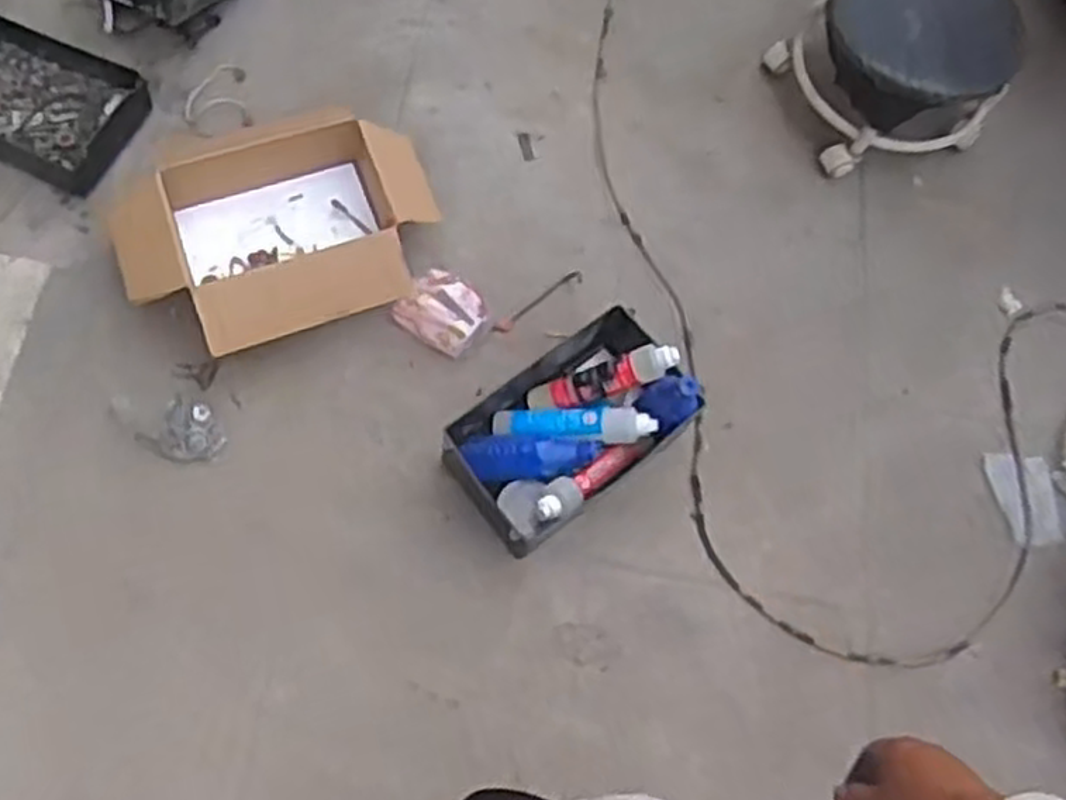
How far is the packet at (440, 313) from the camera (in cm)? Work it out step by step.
Opposite edges: (415, 279), (482, 331)
True span ≈ 12.9 cm
Span in pixels = √((482 - 415)² + (331 - 279)²) = 85 px
Focal length ≈ 990 px
Distance = focal length × true span / span in pixels = 990 × 12.9 / 85 = 150.2 cm
